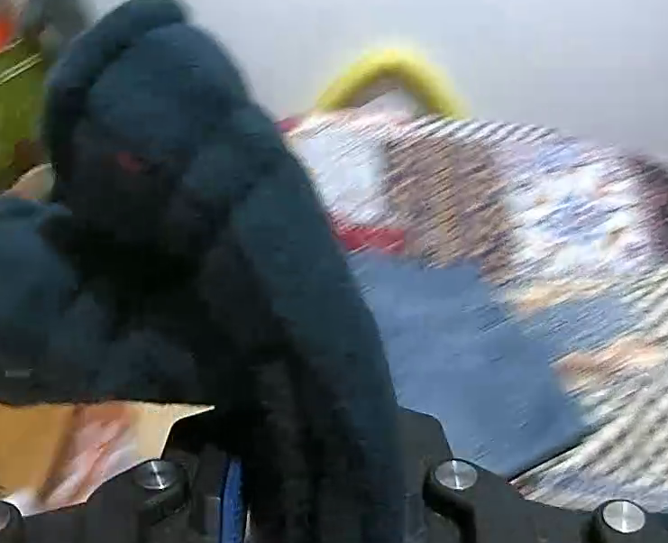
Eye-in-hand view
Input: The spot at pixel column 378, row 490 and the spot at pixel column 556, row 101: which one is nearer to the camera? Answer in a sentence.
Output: For the spot at pixel column 378, row 490 versus the spot at pixel column 556, row 101, closer to the camera is the spot at pixel column 378, row 490.
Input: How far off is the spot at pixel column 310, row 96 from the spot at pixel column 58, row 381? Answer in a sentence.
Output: The segment joining the spot at pixel column 58, row 381 and the spot at pixel column 310, row 96 has a length of 1.531 m.
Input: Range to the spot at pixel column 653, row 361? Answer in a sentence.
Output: From the viewpoint of this photo, the spot at pixel column 653, row 361 is 0.449 m away.
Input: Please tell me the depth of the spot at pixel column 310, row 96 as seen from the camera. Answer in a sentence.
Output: The image puts the spot at pixel column 310, row 96 at a depth of 1.528 m.
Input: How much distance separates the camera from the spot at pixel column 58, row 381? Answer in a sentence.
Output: Along the camera's viewing axis, the spot at pixel column 58, row 381 is 0.088 m out.
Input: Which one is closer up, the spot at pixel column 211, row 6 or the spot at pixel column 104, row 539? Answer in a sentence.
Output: The nearer to the camera, of the spot at pixel column 211, row 6 and the spot at pixel column 104, row 539, is the spot at pixel column 104, row 539.
